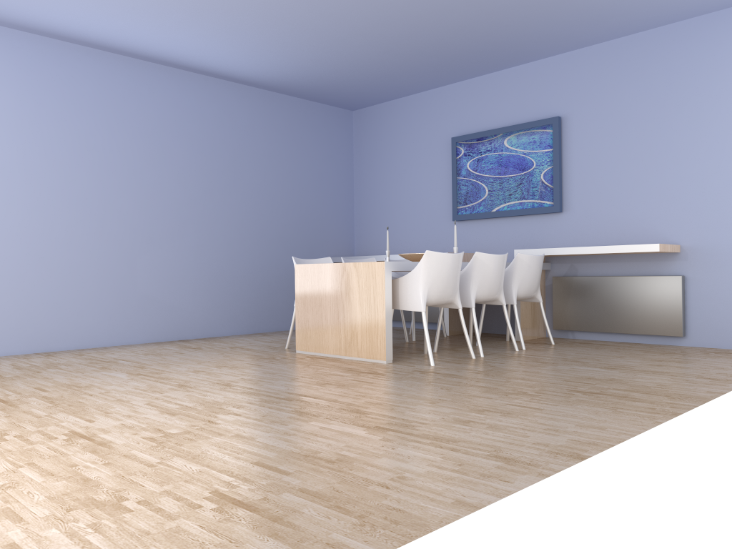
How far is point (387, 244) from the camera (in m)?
5.73
